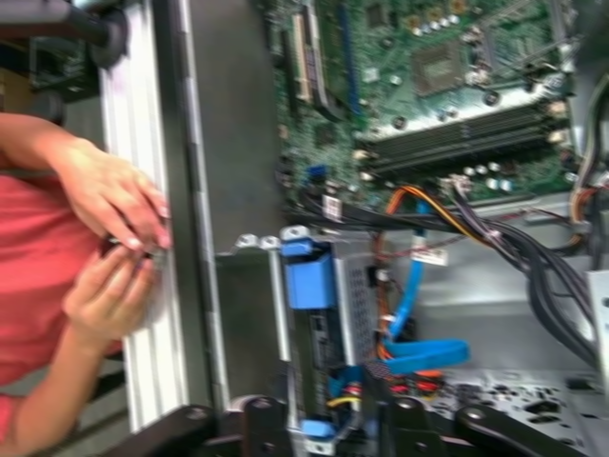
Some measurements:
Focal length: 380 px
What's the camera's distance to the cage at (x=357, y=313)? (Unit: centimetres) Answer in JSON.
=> {"estimate_cm": 24.1}
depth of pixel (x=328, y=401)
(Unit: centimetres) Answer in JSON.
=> {"estimate_cm": 20.9}
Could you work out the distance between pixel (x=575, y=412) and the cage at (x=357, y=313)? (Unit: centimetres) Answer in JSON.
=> {"estimate_cm": 15.4}
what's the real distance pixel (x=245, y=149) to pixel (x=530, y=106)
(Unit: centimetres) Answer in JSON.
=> {"estimate_cm": 22.4}
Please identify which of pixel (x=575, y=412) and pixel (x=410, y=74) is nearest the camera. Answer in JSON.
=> {"estimate": "pixel (x=575, y=412)"}
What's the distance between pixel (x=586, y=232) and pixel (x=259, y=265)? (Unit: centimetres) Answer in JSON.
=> {"estimate_cm": 24.3}
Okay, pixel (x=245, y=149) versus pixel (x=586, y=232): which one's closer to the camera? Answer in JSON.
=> {"estimate": "pixel (x=586, y=232)"}
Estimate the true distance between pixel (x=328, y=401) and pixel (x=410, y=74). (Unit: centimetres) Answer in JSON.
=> {"estimate_cm": 27.6}
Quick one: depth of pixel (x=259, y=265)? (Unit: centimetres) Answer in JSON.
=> {"estimate_cm": 32.8}
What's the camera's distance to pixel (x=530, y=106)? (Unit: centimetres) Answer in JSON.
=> {"estimate_cm": 28.4}
